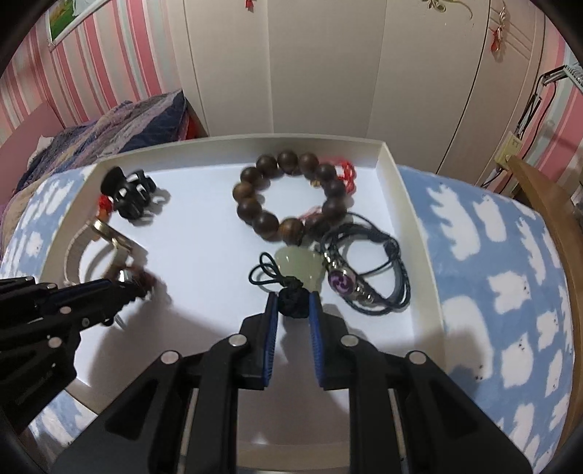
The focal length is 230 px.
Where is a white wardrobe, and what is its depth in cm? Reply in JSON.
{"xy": [411, 76], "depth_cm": 57.8}
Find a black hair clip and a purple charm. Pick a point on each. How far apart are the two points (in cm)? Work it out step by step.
Black hair clip: pixel (130, 191), depth ≈ 15.8 cm
Purple charm: pixel (341, 280), depth ≈ 13.6 cm
Difference in the image plane ≈ 18.6 cm
Depth difference = 15.8 - 13.6 = 2.2 cm
Distance = sqrt(difference in the image plane^2 + depth difference^2) = sqrt(18.6^2 + 2.2^2) = 18.7 cm
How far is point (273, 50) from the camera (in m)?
0.587
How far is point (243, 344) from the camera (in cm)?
7.6
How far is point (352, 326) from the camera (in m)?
0.135
